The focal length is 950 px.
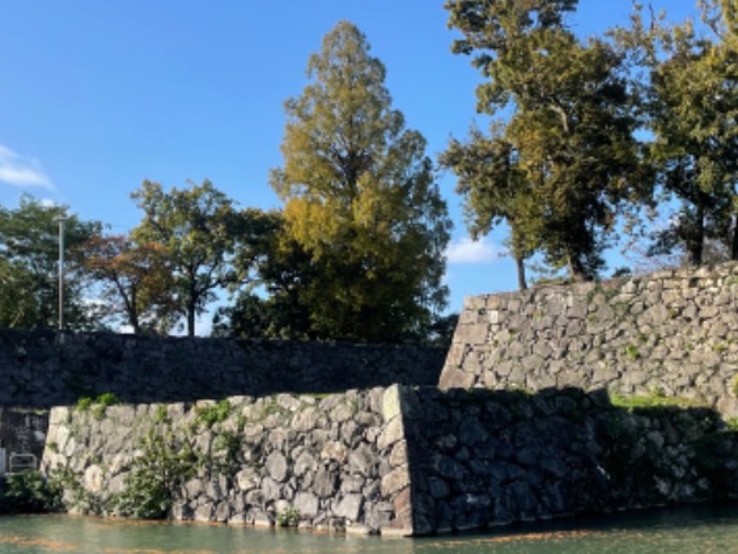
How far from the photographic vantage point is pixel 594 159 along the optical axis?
2569 cm

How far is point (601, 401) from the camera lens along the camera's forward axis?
16.7 meters

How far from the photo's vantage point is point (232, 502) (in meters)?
15.5

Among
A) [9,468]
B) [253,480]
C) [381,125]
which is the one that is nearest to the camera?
[253,480]

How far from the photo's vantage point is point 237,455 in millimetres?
15497

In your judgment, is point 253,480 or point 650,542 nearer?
point 650,542

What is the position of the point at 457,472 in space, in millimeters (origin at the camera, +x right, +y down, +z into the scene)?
(1270, 2815, 13898)

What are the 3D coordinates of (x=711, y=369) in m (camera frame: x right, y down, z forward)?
(6.57, 1.79, 18.79)

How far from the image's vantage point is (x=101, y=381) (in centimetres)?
2631

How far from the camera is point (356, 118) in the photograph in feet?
117

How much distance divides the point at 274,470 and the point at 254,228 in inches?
889

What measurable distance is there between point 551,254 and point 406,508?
15.9m

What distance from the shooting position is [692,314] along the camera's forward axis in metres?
19.5

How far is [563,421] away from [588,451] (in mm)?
690

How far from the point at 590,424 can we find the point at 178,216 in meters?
24.5

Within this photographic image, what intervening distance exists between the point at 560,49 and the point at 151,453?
16.4 m

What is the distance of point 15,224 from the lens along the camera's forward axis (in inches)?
1557

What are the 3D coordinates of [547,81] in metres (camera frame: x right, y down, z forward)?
(4.83, -5.28, 26.16)

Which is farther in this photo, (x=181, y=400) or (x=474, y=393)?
(x=181, y=400)

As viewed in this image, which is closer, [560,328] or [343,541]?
[343,541]

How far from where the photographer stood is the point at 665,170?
25056mm

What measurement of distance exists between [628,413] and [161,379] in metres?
15.2

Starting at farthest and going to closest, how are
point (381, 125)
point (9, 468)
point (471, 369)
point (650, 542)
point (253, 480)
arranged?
point (381, 125)
point (471, 369)
point (9, 468)
point (253, 480)
point (650, 542)
